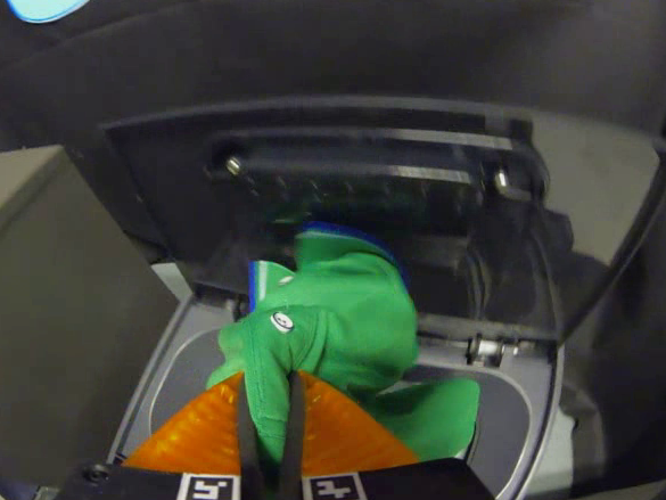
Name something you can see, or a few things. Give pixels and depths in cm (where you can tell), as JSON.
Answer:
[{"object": "small white round tag", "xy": [281, 321]}, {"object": "black hinge block", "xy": [364, 171]}, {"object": "green garment", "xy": [339, 332]}, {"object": "washing machine lid", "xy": [597, 202]}, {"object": "small metal catch", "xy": [492, 351], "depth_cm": 33.3}]

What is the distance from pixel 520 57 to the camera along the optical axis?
445mm

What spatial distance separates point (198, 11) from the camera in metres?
0.436

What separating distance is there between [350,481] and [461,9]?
597mm

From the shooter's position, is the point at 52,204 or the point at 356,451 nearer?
the point at 356,451

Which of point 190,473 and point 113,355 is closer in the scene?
point 190,473

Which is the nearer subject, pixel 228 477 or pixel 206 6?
pixel 228 477

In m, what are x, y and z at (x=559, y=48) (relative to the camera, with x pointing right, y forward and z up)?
(0.387, 0.411, 0.347)

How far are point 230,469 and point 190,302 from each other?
0.360 meters

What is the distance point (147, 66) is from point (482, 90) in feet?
1.957

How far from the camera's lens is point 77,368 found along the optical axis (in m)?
0.268

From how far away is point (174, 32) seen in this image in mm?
468

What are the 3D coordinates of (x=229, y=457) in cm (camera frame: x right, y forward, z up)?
(-2.6, 8.4, -6.8)

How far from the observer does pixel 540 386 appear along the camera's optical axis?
303 millimetres

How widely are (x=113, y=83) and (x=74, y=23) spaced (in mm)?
185

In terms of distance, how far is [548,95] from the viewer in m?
0.489

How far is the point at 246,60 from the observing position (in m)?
0.514

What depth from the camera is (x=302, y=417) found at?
0.108 meters
